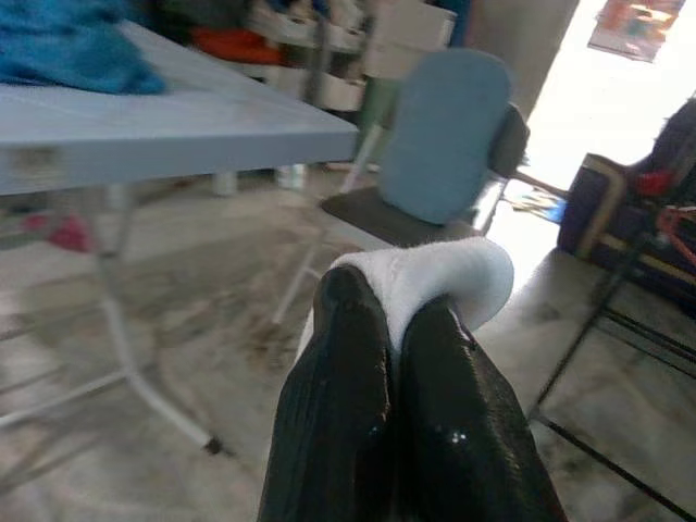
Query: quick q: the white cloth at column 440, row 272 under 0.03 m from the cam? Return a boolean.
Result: false
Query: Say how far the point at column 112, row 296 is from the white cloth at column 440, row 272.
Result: 0.918 m
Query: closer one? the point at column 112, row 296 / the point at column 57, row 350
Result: the point at column 112, row 296
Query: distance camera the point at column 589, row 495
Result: 1.028 m
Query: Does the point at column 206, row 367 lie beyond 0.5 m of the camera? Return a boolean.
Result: true
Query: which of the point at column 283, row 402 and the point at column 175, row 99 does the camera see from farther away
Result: the point at column 175, row 99
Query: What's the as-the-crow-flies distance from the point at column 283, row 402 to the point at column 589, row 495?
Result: 1.237 m
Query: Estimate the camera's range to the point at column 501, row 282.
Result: 0.089 m
